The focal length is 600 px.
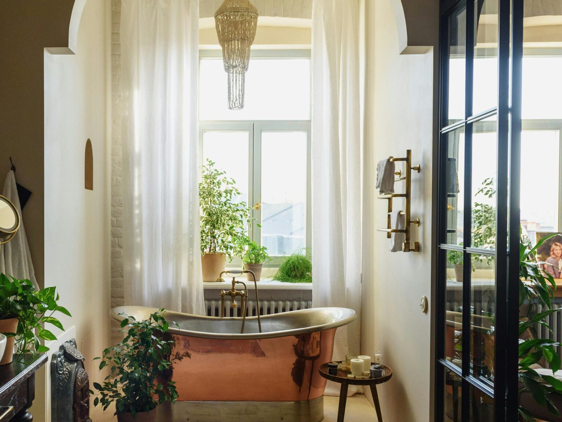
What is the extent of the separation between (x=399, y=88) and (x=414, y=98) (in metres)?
0.34

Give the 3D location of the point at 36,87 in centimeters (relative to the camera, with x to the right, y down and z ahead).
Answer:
(-117, -59, 280)

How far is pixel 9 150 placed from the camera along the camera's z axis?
2.80 metres

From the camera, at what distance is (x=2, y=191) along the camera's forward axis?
2758mm

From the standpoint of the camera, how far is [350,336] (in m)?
4.58

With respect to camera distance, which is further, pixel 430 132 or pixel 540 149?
pixel 540 149

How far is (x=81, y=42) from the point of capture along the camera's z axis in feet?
12.1

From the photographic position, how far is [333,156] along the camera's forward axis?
14.8ft

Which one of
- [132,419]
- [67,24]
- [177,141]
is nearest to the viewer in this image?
[67,24]

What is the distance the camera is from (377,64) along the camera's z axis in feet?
13.9

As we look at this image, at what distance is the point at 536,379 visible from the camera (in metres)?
2.91

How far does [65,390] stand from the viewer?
304cm

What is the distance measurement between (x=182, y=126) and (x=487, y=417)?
9.62 ft

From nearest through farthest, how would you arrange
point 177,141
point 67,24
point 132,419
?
point 67,24 < point 132,419 < point 177,141

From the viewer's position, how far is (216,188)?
15.6 feet

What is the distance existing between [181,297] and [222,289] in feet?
1.12

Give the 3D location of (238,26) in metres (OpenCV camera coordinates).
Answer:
(-0.28, -1.21, 3.97)

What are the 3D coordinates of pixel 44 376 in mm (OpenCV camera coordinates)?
(-1169, 818, 2864)

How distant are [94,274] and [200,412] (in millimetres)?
1180

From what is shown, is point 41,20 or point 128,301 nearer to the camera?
point 41,20

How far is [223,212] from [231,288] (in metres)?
0.61

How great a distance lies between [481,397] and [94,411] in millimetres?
2518

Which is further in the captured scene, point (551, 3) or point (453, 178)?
point (551, 3)
